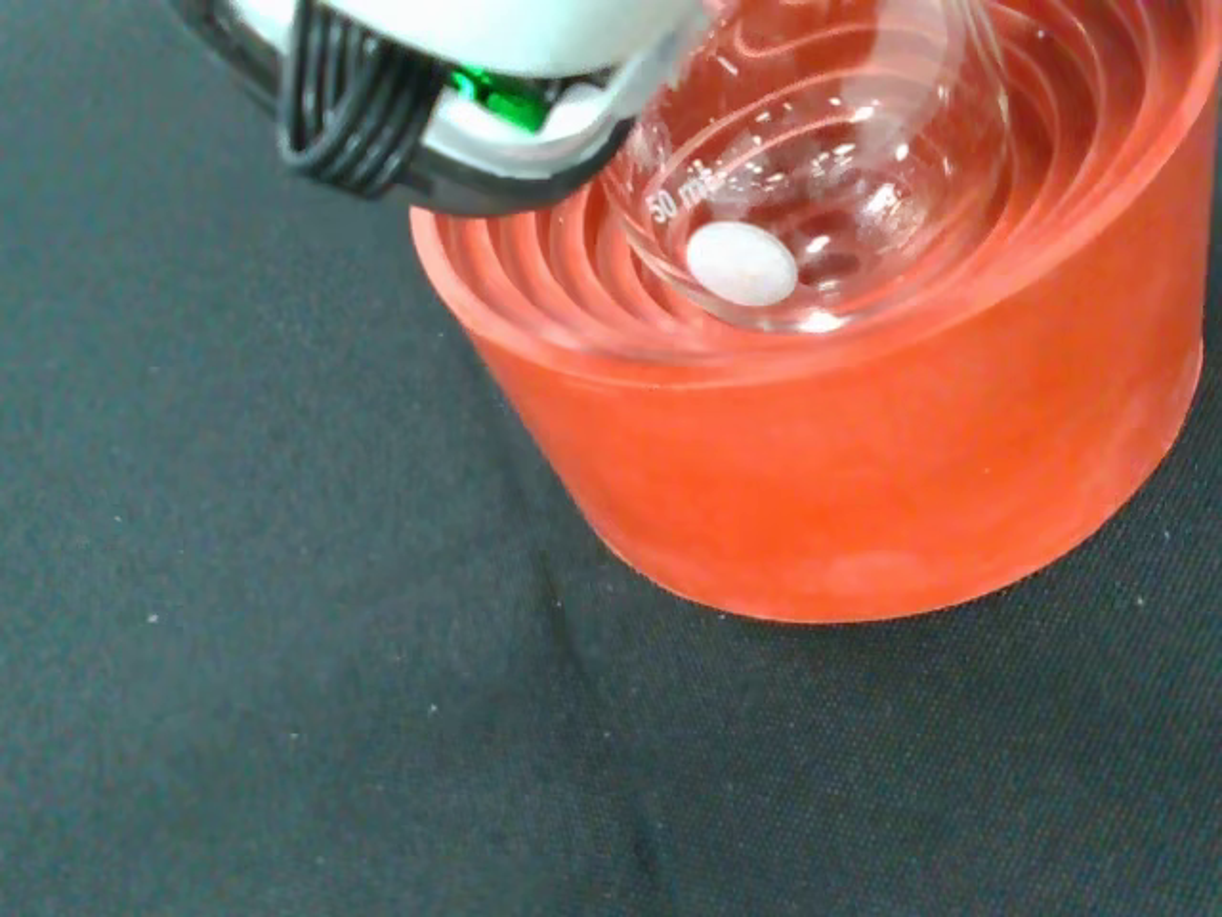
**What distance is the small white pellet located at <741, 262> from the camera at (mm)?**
Roughly 140 mm.

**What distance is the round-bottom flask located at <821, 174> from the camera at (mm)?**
Roughly 140 mm.

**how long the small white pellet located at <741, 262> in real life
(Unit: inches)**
Roughly 0.5 in.

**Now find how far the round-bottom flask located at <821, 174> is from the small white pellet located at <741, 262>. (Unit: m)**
Roughly 0.014 m.

